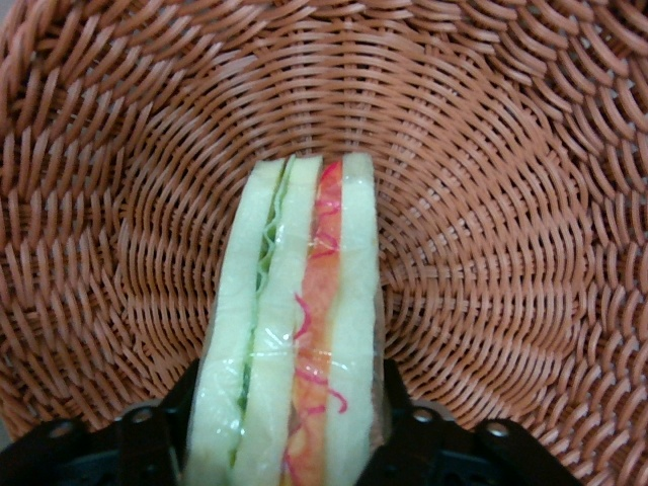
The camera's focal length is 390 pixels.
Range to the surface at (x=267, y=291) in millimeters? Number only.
116

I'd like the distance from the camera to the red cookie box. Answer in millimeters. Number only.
Not in this picture

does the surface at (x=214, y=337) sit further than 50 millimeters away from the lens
Yes

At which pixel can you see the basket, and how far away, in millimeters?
(x=506, y=203), 161 millimeters

